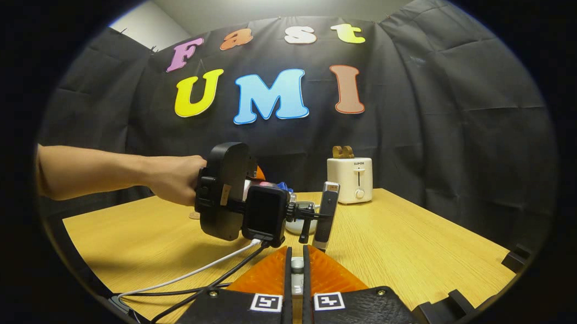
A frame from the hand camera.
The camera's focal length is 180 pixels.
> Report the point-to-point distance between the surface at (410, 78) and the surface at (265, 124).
786 mm
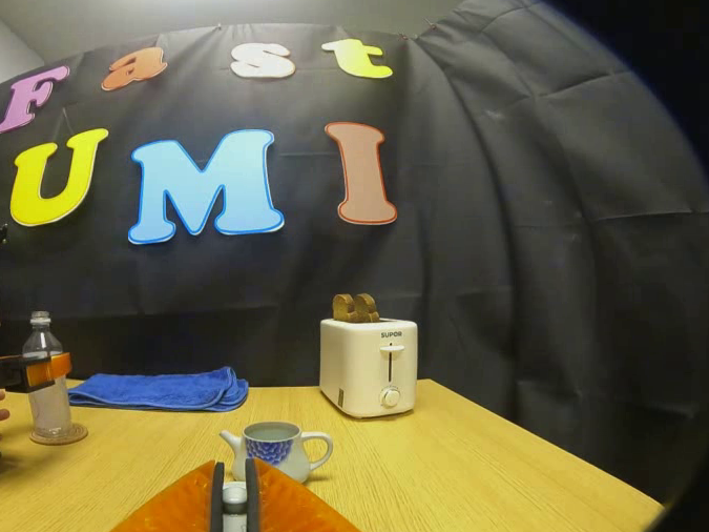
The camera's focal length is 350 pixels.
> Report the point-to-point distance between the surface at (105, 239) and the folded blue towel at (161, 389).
405 mm
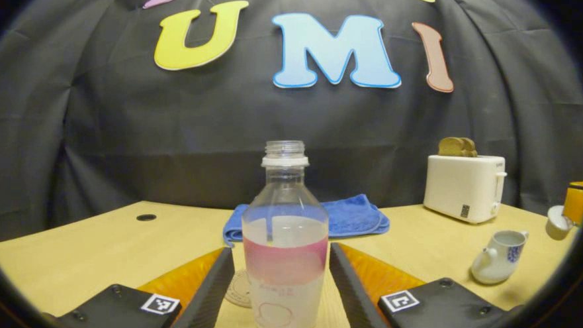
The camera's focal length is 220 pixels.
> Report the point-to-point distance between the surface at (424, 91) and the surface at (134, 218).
978 mm
